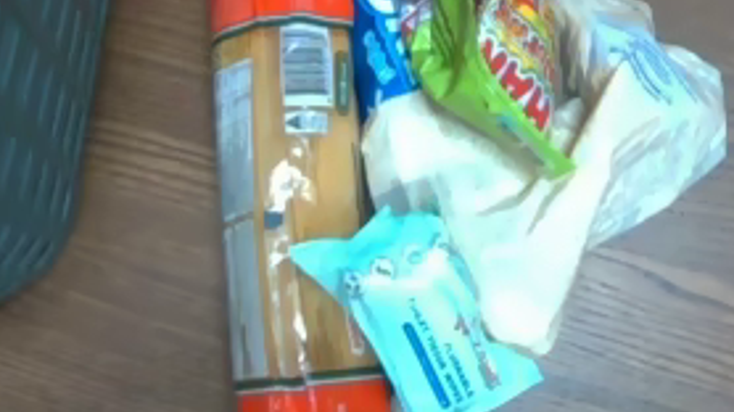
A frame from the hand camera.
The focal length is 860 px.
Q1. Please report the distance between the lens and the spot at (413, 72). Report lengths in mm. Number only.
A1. 443

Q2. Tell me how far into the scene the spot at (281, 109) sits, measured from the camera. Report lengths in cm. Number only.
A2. 42.8

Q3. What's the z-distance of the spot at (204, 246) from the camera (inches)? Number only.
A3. 18.3

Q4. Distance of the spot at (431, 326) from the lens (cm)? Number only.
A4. 40.4

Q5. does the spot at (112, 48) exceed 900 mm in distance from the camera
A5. no

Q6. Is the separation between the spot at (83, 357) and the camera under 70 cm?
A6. yes

